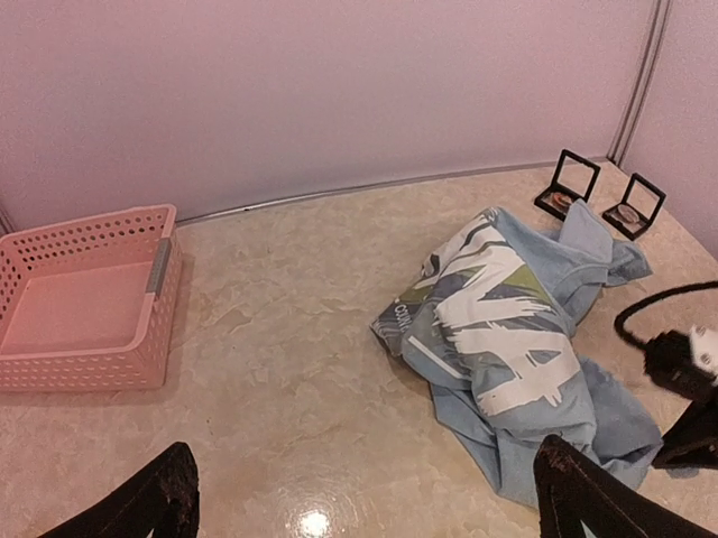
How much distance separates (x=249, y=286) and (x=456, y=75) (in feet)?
1.384

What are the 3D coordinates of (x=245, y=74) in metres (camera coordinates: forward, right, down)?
(0.448, -0.146, -0.248)

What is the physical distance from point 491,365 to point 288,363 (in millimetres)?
194

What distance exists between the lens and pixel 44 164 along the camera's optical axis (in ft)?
1.374

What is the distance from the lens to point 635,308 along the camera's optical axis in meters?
0.432

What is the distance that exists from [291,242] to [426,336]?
24.1 centimetres

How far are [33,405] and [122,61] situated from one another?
419mm

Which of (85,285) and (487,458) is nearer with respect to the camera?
(487,458)

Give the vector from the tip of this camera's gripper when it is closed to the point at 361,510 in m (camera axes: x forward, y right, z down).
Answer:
(0.187, 0.000, 0.144)

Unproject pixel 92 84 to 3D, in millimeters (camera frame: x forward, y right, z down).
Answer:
(381, -336, -233)

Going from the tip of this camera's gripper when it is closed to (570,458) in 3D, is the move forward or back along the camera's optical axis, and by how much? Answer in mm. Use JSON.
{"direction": "back", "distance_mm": 18}

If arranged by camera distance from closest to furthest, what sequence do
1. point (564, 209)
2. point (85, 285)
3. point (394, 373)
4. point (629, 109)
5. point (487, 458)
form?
point (487, 458)
point (394, 373)
point (85, 285)
point (564, 209)
point (629, 109)

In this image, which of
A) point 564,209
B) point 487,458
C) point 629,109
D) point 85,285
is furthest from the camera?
point 629,109

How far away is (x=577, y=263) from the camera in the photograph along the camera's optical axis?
1.324ft

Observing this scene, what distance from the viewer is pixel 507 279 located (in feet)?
1.083

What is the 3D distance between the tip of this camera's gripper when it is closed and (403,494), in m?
0.241

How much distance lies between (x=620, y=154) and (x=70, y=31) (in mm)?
1032

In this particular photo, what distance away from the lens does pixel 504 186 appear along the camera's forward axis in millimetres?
614

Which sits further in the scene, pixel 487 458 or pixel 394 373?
pixel 394 373

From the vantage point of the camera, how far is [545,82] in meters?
0.582

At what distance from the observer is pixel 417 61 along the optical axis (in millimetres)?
503

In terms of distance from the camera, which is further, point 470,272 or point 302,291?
point 302,291

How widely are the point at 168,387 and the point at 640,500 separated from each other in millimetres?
394

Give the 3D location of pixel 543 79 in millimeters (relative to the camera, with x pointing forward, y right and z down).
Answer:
(575, 314, -327)

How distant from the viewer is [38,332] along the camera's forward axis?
38.5 cm

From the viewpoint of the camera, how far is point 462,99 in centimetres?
56.6

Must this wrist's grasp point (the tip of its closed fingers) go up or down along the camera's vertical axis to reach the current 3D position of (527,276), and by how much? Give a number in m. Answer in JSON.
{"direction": "up", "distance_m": 0.045}
